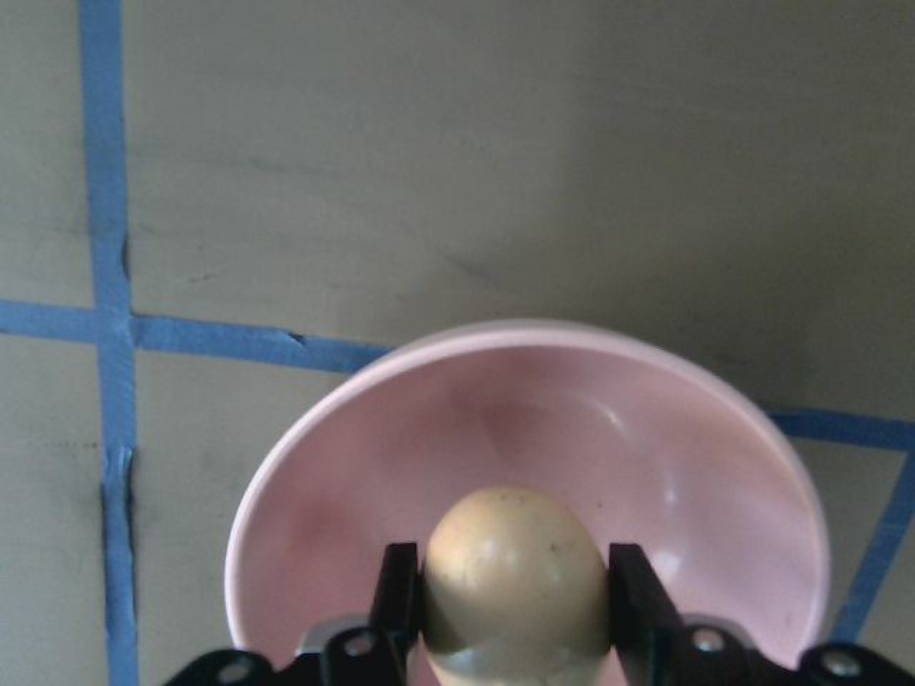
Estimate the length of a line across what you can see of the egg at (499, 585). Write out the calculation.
Real size ≈ 4.0 cm
Endpoints: (422, 585), (608, 585)
Apparent size = 608 - 422 = 186 px
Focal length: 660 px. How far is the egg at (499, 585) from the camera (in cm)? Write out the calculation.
Depth = focal length * real size / apparent size = 660 * 4.0 / 186 = 14.2 cm
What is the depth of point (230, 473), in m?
0.189
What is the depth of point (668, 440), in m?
0.164
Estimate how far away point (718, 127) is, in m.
0.157
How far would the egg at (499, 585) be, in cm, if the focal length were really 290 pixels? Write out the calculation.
Depth = focal length * real size / apparent size = 290 * 4.0 / 186 = 6.2 cm
